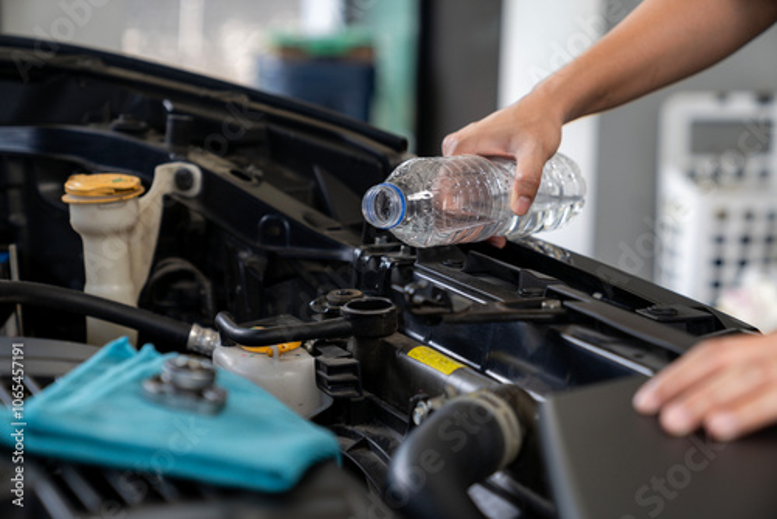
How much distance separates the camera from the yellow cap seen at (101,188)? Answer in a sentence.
Seen from the camera, the yellow cap seen at (101,188) lies at a depth of 45.4 inches.
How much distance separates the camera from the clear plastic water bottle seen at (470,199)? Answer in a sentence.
Seen from the camera, the clear plastic water bottle seen at (470,199) lies at a depth of 48.6 inches.
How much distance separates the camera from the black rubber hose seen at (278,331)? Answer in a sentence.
Seen from the camera, the black rubber hose seen at (278,331) lies at a depth of 38.9 inches.
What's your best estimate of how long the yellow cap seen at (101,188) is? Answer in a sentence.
The true length of the yellow cap seen at (101,188), not its pixel size, is 2.7 inches.
